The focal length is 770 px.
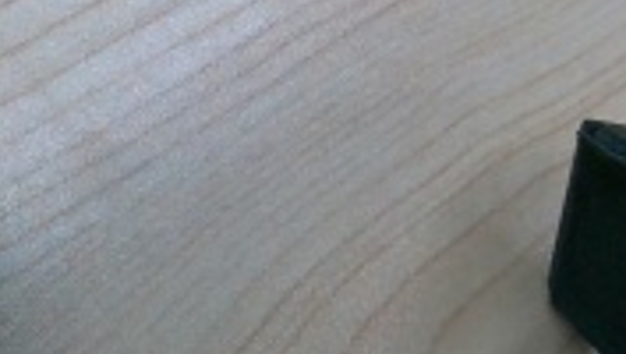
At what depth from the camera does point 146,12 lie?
4.42 inches

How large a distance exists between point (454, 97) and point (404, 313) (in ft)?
0.110

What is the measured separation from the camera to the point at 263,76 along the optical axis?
0.112 metres

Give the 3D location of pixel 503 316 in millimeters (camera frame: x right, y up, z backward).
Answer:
(24, -18, -105)

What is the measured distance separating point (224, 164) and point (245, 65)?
0.053 feet

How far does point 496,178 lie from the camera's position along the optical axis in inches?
4.42

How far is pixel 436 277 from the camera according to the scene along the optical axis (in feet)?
0.344

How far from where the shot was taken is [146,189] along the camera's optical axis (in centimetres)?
10.2

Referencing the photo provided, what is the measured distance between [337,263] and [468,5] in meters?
0.047

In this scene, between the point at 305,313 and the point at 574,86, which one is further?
the point at 574,86

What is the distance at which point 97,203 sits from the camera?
0.327 feet

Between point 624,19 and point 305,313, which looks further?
point 624,19

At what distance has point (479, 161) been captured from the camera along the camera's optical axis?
11.3 cm

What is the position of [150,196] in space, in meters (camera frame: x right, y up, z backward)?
(-0.022, -0.003, -0.102)

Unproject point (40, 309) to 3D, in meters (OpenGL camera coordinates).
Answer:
(-0.035, -0.017, -0.093)

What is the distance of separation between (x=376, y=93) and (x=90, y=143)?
4.2 centimetres

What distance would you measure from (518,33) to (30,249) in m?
0.079

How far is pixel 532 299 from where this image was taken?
10.6 cm

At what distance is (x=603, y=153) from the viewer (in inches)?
3.52
